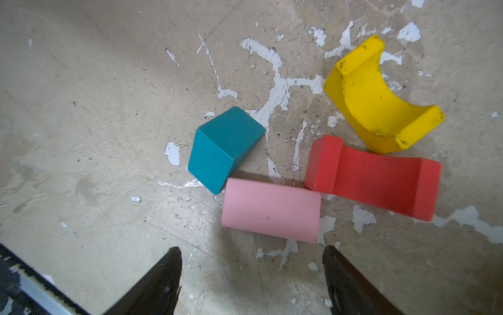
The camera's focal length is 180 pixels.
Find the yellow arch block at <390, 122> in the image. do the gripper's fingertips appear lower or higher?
lower
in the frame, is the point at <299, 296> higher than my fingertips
no
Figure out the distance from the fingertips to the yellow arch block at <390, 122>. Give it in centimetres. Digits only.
11.0
